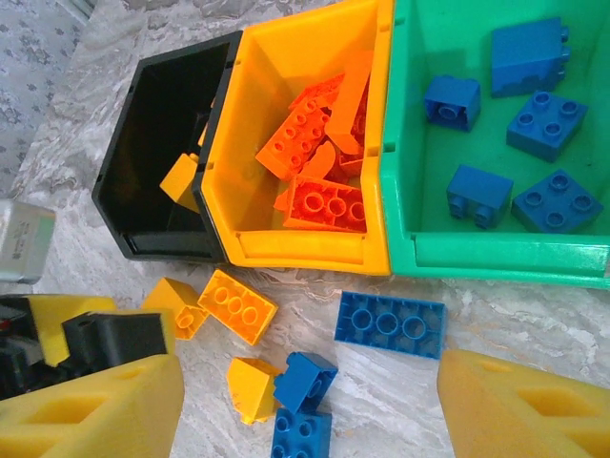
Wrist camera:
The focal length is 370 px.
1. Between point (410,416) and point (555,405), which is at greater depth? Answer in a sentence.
Of the pair point (410,416) and point (555,405), the one farther out is point (410,416).
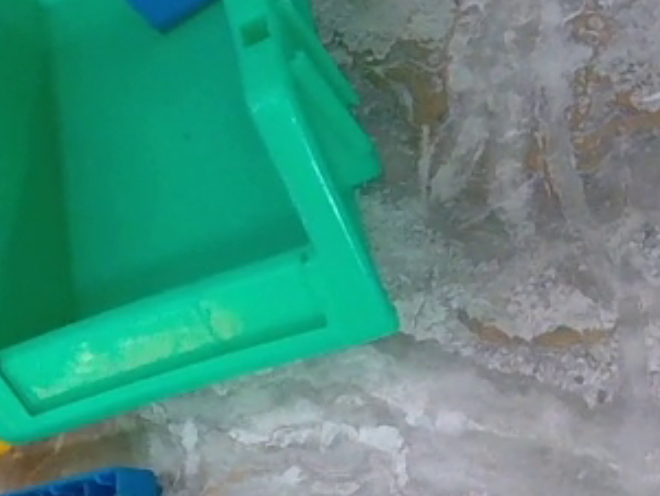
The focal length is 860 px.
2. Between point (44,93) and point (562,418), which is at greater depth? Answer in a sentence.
Of the pair point (44,93) and point (562,418), the one farther out is point (44,93).
